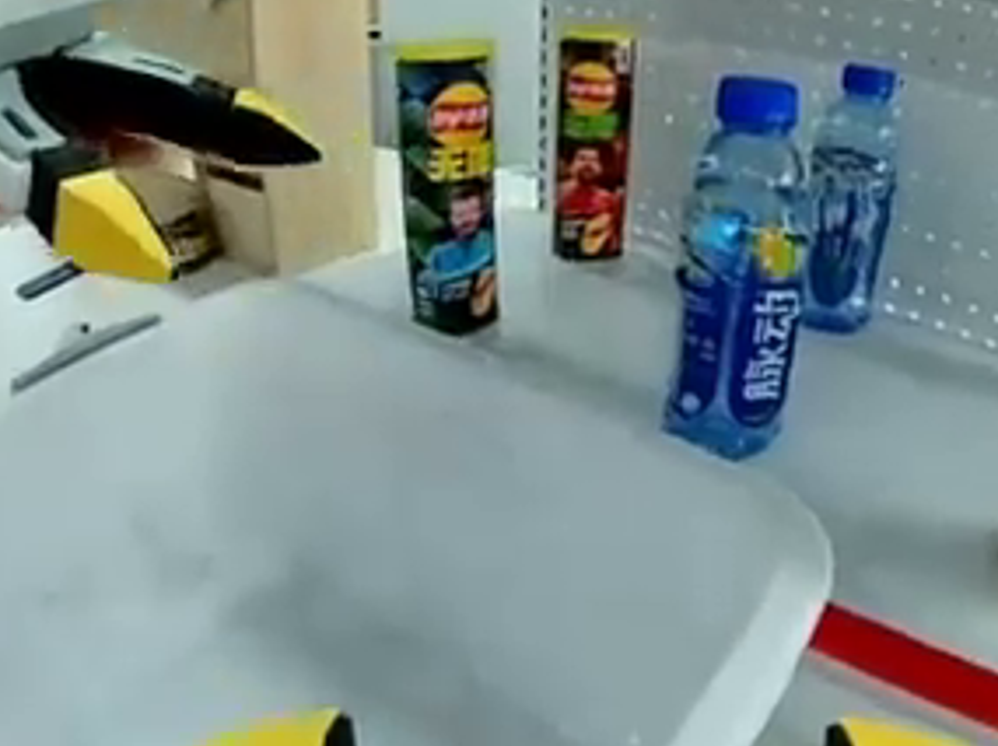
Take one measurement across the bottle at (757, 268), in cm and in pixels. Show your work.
Real span ≈ 6.2 cm
Endpoints: (683, 262), (805, 273)
Apparent span = √((805 − 683)² + (273 − 262)²) = 122 px
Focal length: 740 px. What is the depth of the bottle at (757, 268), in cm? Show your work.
Depth = focal length × real span / apparent span = 740 × 6.2 / 122 = 37.6 cm
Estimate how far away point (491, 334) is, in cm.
54.4
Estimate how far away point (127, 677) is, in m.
0.396
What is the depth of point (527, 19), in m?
2.915
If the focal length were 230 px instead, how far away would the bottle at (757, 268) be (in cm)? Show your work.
Depth = focal length × real span / apparent span = 230 × 6.2 / 122 = 11.7 cm
